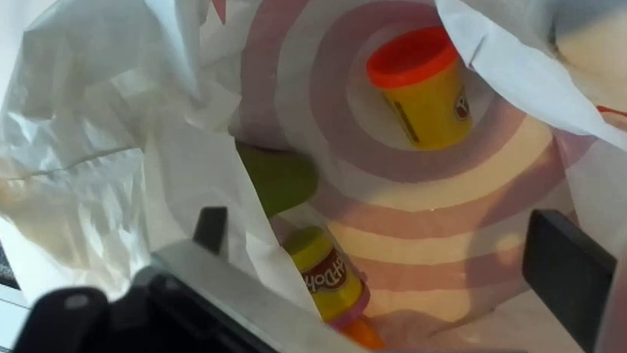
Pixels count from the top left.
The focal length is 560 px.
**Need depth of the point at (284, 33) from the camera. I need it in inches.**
Approx. 13 in

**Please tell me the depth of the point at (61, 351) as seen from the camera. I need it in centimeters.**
Approx. 9 cm

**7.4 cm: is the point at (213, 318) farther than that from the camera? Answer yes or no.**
Yes

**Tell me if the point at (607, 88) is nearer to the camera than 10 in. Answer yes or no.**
Yes

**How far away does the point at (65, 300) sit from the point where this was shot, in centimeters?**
Approx. 10 cm

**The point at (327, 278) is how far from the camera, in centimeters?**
Approx. 36 cm

